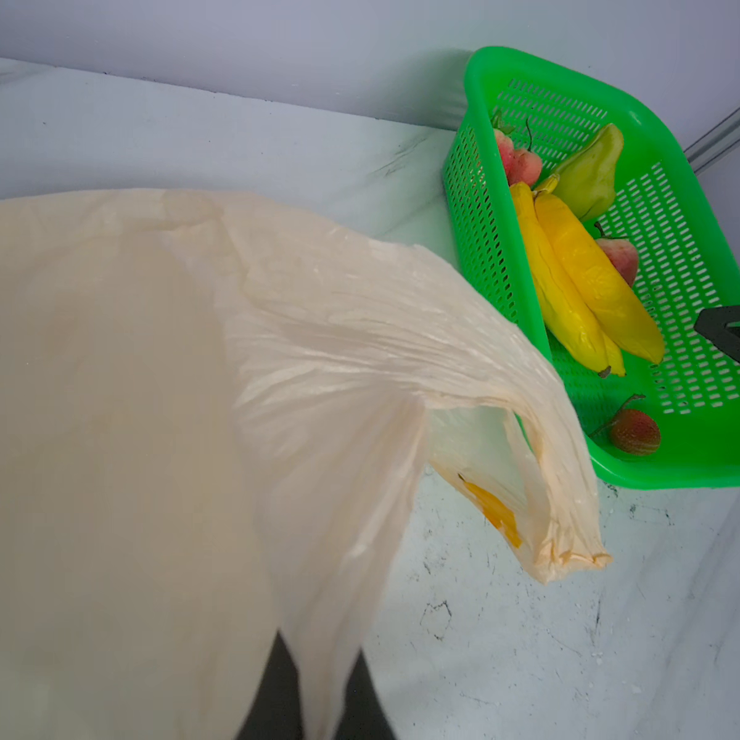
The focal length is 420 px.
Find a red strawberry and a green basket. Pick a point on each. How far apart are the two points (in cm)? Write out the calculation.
Red strawberry: at (633, 427), depth ≈ 37.5 cm
Green basket: at (731, 427), depth ≈ 36.6 cm
Gap in the image plane ≈ 8.0 cm
Depth gap = 37.5 - 36.6 = 0.9 cm
Total distance = √(gap in the image plane² + depth gap²) = √(8.0² + 0.9²) = 8.1 cm
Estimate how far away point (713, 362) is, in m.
0.39
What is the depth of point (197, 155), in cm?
35.7
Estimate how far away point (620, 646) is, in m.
0.33
